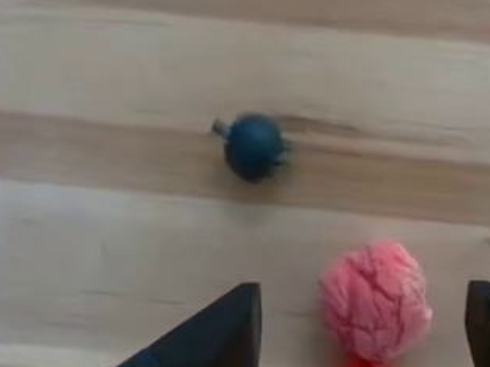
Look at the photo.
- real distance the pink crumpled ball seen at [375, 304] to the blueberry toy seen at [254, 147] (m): 0.05
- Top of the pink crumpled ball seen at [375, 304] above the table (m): 0.02
